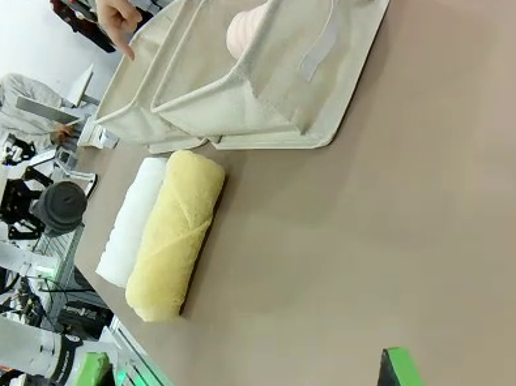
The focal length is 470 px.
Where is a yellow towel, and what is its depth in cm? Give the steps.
Location: (182, 213)
Edges: (146, 319), (201, 155)
Apparent size = √((201 - 146)² + (319 - 155)²) = 173 px
Actual size ≈ 22.1 cm
Distance from the camera = focal length · actual size / apparent size = 470 · 22.1 / 173 = 60.0 cm
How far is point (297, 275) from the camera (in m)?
0.455
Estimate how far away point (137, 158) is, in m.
1.021
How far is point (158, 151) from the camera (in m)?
0.907
